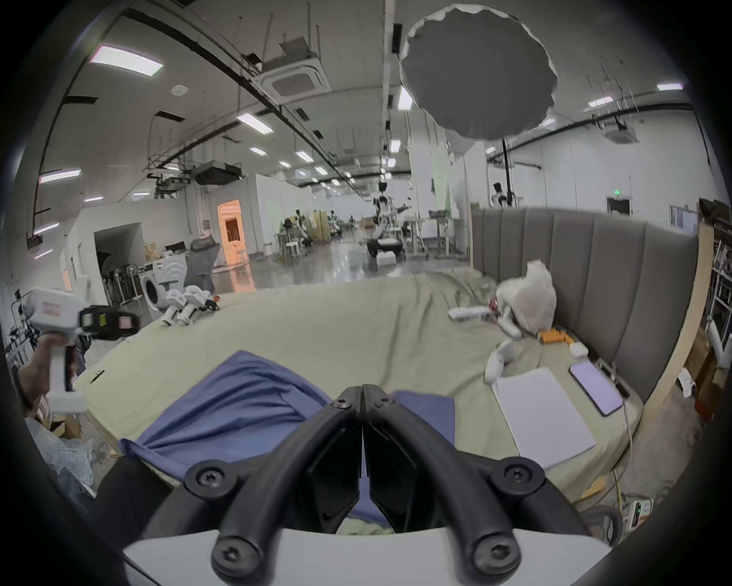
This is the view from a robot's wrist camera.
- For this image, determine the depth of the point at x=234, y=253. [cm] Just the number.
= 646.6
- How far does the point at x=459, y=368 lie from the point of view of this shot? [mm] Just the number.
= 435
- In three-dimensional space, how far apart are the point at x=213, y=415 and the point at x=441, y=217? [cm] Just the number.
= 397.2
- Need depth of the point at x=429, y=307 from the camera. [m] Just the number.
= 0.747
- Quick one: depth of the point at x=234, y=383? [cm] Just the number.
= 44.1
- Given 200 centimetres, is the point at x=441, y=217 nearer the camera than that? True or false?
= False
